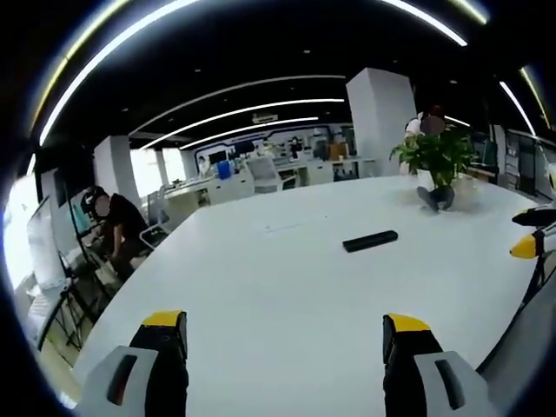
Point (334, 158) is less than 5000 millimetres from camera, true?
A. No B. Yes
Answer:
B
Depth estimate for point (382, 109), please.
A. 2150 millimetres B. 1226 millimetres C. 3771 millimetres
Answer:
A
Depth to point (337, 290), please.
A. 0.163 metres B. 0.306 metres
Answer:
B
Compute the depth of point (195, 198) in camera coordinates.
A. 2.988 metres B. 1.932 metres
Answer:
A
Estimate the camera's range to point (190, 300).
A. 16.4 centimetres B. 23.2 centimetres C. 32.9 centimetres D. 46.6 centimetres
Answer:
C
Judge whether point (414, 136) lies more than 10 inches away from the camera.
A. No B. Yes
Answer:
B
